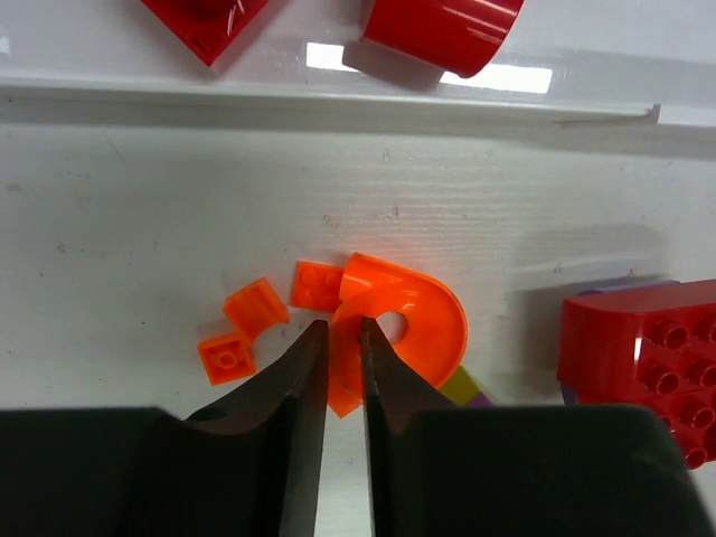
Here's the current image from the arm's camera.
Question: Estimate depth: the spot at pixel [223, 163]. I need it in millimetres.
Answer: 136

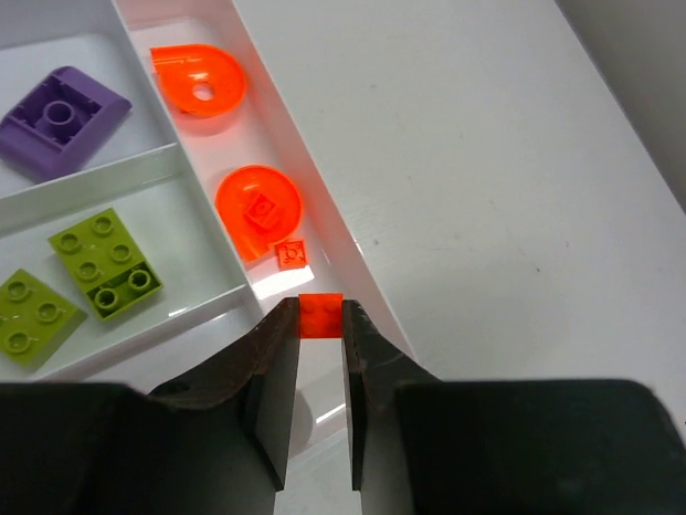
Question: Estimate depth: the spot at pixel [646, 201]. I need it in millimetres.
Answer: 364

